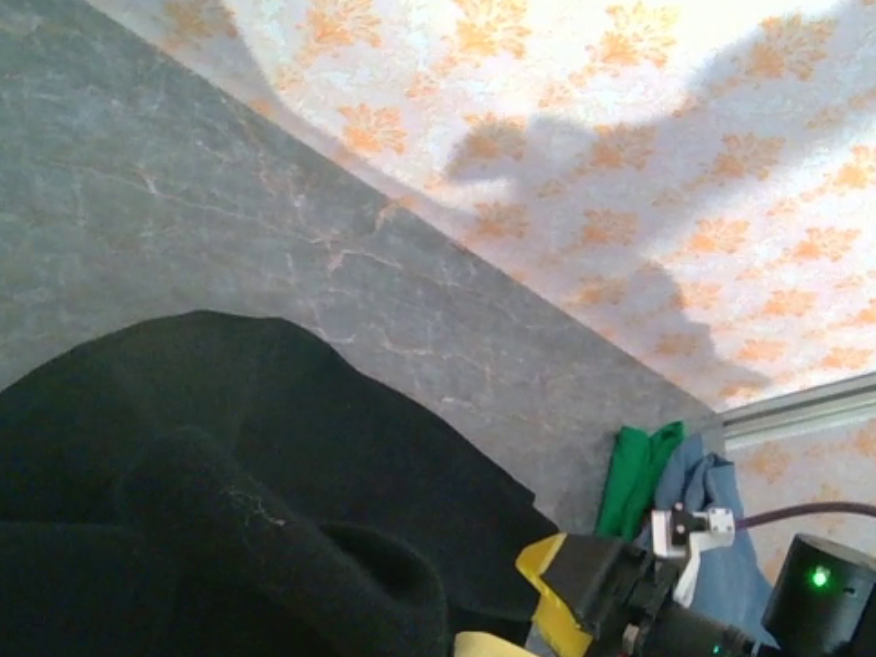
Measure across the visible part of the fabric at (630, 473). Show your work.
Actual size ≈ 4.9 cm
Edge pixels: (610, 464), (656, 486)
Size in the image = √((656 - 610)² + (486 - 464)²) = 51 px
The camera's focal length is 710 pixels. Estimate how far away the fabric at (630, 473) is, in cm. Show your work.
Distance = focal length · actual size / size in the image = 710 · 4.9 / 51 = 68.2 cm
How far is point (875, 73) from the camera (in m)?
0.46
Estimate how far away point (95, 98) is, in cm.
42.7
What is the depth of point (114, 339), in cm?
39.1
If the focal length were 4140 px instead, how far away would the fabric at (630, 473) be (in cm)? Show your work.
Distance = focal length · actual size / size in the image = 4140 · 4.9 / 51 = 397.8 cm
